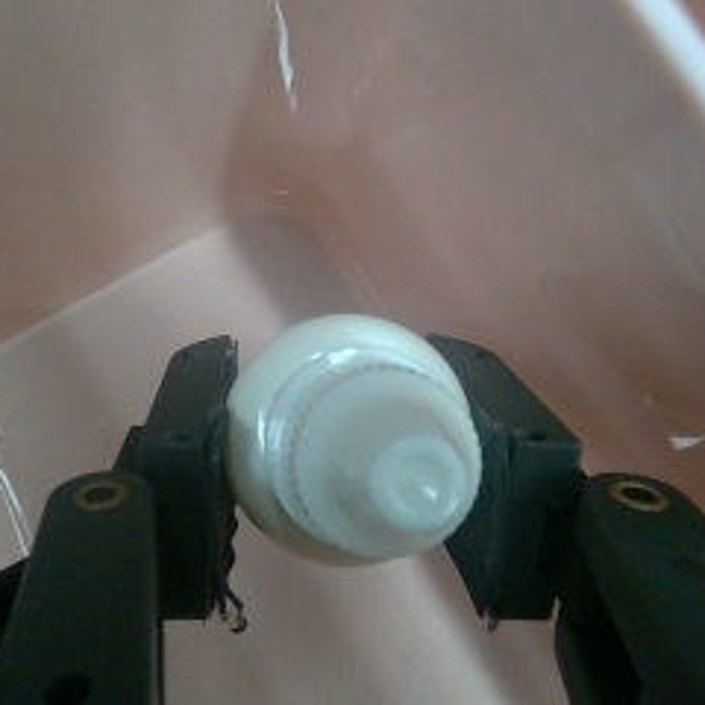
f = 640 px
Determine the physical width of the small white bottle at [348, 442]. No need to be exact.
3 cm
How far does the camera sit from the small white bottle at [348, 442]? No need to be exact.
7 cm
